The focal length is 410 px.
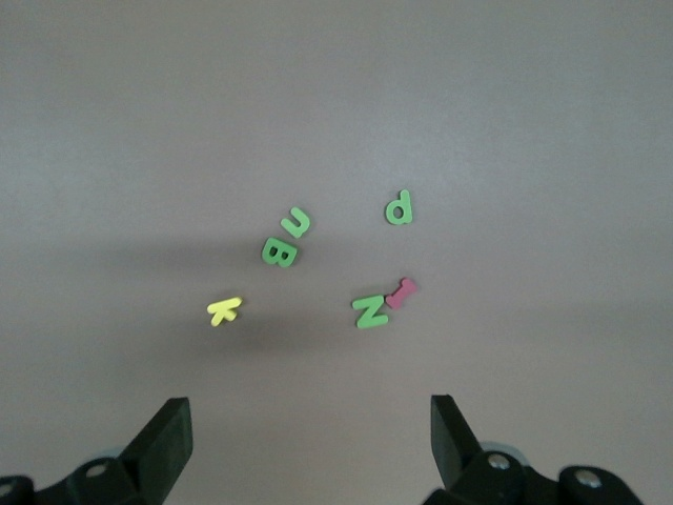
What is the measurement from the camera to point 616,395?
1.391 ft

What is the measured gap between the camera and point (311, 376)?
420mm

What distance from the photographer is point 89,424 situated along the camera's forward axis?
42.5 cm

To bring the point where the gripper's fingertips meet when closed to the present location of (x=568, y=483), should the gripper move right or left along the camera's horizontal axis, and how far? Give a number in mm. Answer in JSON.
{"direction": "right", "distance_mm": 65}

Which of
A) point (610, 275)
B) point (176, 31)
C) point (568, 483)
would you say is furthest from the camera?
point (610, 275)

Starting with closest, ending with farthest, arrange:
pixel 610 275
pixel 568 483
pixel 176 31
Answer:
pixel 568 483 → pixel 176 31 → pixel 610 275

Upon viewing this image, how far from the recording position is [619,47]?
379 mm

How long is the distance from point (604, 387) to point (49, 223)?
1.937 feet

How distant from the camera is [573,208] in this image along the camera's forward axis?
1.309ft

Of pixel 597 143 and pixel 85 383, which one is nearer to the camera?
pixel 597 143

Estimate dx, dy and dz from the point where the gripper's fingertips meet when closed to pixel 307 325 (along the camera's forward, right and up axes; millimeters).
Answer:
(250, -21, -13)

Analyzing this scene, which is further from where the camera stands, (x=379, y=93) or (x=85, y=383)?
(x=85, y=383)

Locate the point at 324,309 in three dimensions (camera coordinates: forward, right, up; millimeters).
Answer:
(412, -14, -56)

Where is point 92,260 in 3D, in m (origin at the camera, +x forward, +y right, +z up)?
(0.404, -0.247, -0.006)

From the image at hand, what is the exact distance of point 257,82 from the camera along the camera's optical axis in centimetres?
38.3

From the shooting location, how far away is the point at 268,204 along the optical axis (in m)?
0.398

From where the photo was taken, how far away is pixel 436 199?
0.398 m

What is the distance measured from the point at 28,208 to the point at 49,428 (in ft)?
0.758

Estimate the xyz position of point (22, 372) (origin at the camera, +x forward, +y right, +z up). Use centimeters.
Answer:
(41.8, -32.8, -12.3)

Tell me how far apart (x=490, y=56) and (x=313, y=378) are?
0.359m

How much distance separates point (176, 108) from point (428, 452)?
43.4cm

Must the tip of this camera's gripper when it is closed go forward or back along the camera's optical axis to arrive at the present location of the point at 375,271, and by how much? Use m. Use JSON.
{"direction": "forward", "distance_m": 0.243}

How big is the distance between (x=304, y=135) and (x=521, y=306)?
0.905 feet

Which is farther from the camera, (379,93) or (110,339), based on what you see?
(110,339)

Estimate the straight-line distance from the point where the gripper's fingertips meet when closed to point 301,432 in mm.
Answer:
295

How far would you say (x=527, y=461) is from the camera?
43.4 cm

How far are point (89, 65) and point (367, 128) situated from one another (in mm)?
269
